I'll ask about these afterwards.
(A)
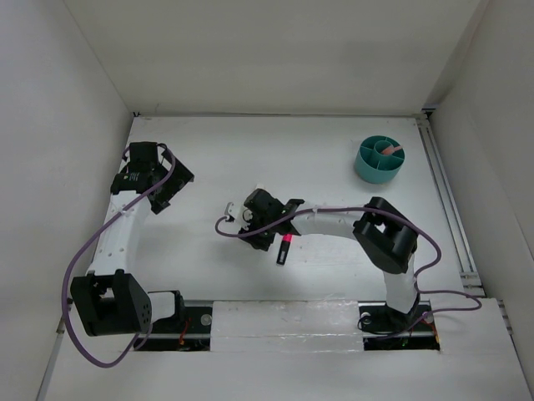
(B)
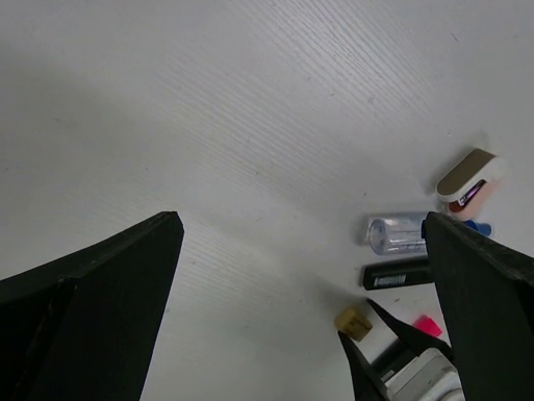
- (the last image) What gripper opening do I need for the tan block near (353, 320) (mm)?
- 32 mm.
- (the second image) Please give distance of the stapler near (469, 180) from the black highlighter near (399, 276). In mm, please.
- 109 mm.
